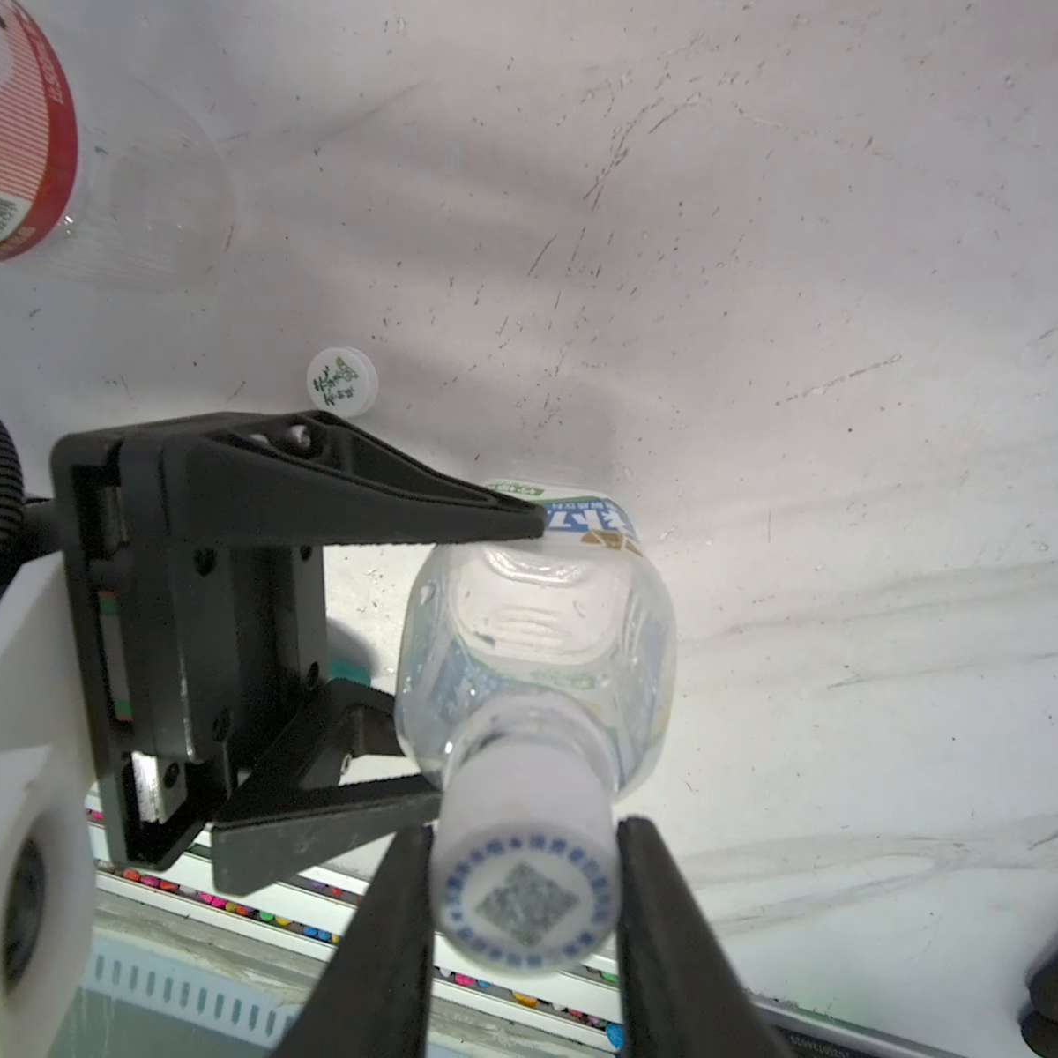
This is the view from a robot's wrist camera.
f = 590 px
Query: If the robot picked up the white bottle cap at [339, 372] and carried it over to the small round white plastic cap at [526, 839], would it move up or down in the image?
Result: down
Query: Could you check if the white bottle cap at [339, 372] is to the left or right of the small round white plastic cap at [526, 839] in this image?
Result: left
Query: Is the small round white plastic cap at [526, 839] wider than 1cm across?
Result: yep
Query: which direction in depth does the white bottle cap at [339, 372] travel to get to the small round white plastic cap at [526, 839]: farther from the camera or closer to it?
Result: closer
